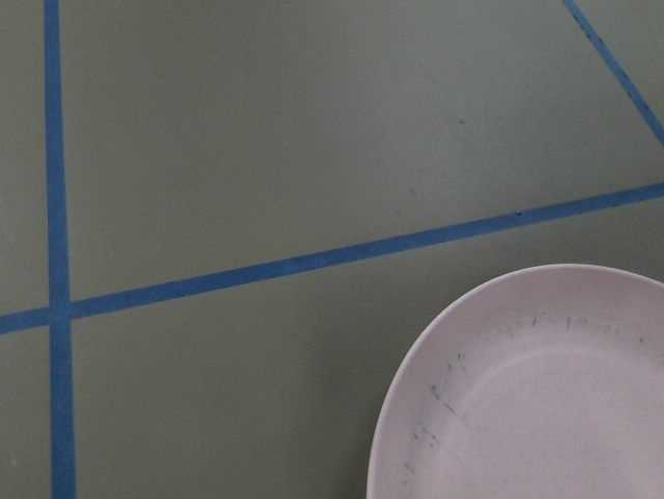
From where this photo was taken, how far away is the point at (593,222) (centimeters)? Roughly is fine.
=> 30 centimeters
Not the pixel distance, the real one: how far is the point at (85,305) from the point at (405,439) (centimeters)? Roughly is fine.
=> 17 centimeters
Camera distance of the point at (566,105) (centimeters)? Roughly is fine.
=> 35 centimeters
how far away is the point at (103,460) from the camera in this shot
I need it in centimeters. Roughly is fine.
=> 22 centimeters
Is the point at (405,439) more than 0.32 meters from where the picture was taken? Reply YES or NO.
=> NO
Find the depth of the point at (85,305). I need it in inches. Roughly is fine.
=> 10 inches
